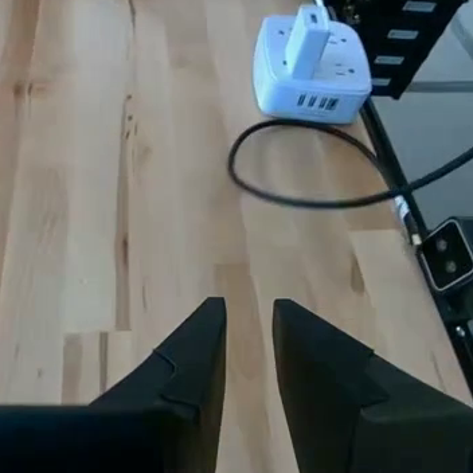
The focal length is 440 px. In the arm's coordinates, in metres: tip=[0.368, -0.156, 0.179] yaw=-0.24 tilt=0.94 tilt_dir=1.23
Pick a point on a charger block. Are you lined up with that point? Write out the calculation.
Charger block: pixel (324, 97)
Going straight down, the gripper lands at: (189, 440)
Error right in the image ≈ 0.111 m
Error up in the image ≈ 0.277 m
Image right, in the arm's axes = (cos(yaw), sin(yaw)) = (cos(-0.24), sin(-0.24)) = (0.971, -0.238)
Image up, in the arm's axes = (-sin(yaw), cos(yaw)) = (0.238, 0.971)
Move = error right × image right + error up × image up = 0.111 × (0.971, -0.238) + 0.277 × (0.238, 0.971) = (0.174, 0.243) m
Target = tip + move = (0.368, -0.156) + (0.174, 0.243) = (0.542, 0.087) m
Distance to move = √(0.174² + 0.243²) = 0.299 m
Lined up (within 0.02 m)? 0.299 ≥ 0.02, so no
